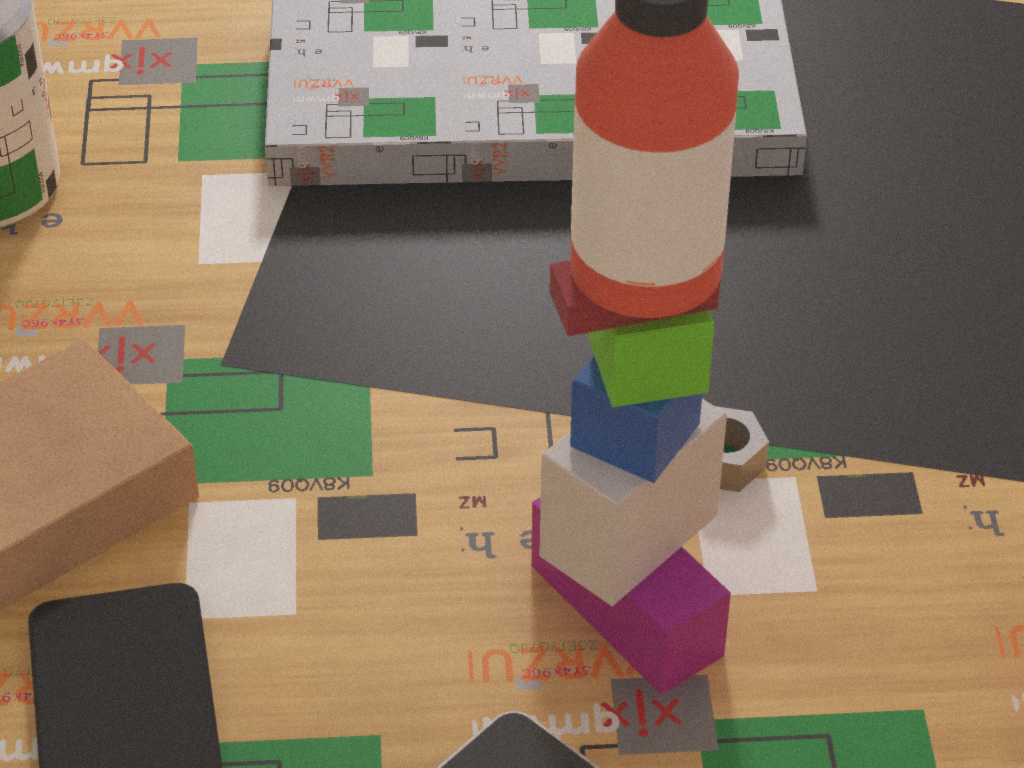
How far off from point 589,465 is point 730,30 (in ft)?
1.25

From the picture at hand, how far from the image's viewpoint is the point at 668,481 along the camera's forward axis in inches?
37.39

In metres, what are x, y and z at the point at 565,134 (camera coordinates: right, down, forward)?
(0.025, -0.119, 1.190)

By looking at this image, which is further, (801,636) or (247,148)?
(247,148)

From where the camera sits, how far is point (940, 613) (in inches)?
40.06

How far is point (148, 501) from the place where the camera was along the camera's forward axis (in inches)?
40.89

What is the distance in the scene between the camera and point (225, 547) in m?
1.04

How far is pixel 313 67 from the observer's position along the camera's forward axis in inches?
48.25

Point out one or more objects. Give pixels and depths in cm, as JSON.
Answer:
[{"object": "block", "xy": [627, 510], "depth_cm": 93.5}]

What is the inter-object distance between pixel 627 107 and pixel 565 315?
0.324 feet

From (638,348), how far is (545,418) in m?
0.21

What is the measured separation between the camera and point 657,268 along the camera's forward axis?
85.4cm

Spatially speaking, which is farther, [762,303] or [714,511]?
[762,303]

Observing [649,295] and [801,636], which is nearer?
[649,295]

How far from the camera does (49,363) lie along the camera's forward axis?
3.508 ft

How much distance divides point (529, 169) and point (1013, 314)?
23.9 centimetres

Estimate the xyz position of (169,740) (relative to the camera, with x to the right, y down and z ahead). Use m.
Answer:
(-0.131, 0.137, 0.961)

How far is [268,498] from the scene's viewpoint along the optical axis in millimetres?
1060
